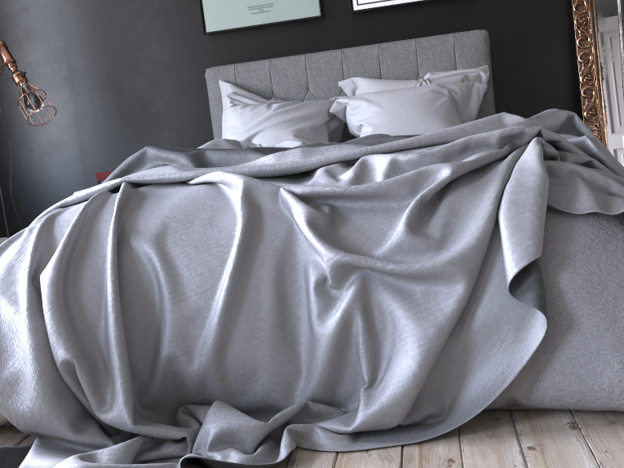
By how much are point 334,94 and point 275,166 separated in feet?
7.43

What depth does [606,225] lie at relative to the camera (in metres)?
1.92

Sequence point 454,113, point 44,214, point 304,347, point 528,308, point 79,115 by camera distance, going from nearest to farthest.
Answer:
point 528,308
point 304,347
point 44,214
point 454,113
point 79,115

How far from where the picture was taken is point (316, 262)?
2.00 metres

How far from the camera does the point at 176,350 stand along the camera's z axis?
198 centimetres

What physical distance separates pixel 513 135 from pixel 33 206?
3.93 metres

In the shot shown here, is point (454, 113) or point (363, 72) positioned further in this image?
point (363, 72)

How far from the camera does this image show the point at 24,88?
4123 millimetres

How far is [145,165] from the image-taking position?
281 centimetres

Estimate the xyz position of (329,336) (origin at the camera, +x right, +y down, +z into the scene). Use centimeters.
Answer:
(4, 27, 191)

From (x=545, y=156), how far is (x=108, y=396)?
141 centimetres

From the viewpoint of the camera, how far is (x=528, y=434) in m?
1.78

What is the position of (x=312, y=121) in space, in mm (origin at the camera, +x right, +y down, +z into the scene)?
(0, -644, 4110)

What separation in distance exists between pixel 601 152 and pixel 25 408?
1.81m

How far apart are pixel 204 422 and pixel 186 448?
0.27 ft

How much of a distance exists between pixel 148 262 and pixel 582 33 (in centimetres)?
331

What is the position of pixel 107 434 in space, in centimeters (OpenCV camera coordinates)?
(-57, 56, 201)

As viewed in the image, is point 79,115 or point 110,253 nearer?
point 110,253

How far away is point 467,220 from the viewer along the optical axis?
1943mm

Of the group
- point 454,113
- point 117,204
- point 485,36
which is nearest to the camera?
point 117,204

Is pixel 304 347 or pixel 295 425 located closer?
pixel 295 425

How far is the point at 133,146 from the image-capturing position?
4936 mm

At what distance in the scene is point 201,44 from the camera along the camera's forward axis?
15.6 ft
